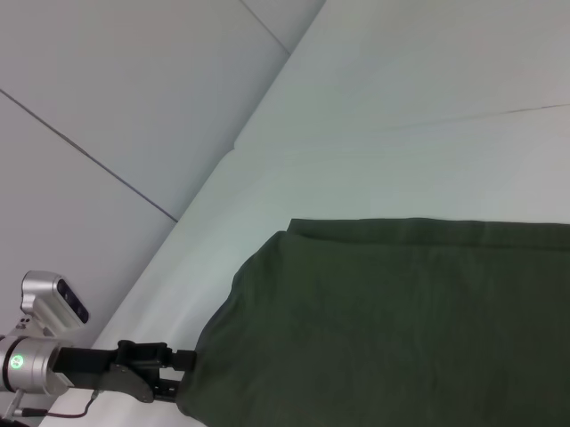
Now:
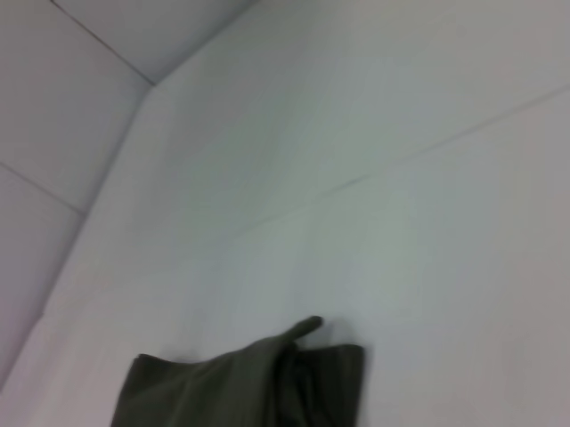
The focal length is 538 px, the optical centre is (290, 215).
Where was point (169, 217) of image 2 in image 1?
[394, 78]
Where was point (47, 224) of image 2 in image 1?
[250, 57]
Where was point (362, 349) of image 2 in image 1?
out of view
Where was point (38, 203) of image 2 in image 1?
[246, 32]
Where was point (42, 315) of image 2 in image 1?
[232, 148]
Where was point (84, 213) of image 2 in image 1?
[285, 51]
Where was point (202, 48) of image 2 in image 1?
out of view
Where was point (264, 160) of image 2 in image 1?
[547, 32]
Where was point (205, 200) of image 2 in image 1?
[447, 67]
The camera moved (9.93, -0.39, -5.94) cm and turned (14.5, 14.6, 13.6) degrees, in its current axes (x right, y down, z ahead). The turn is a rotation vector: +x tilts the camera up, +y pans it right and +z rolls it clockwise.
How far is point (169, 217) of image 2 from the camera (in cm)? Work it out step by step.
In image 1: (394, 78)
Lens distortion: small
Without the rotation = (394, 78) rotated by (-14.5, -14.6, -13.6) degrees = (237, 214)
Parallax in x = 237 - 169 = 68 px
Pixels from centre = 237 - 290 = -53 px
Depth = (focal length * move right - pixels from centre * move ahead) / parallax = (538 * 9.93 - (-53) * (-5.94)) / 68 = (5342.34 - 314.82) / 68 = 5027.52 / 68 = 73.9 cm
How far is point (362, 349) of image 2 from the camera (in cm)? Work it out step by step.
In image 1: out of view, so can't triangulate
Depth ≈ 36.5 cm
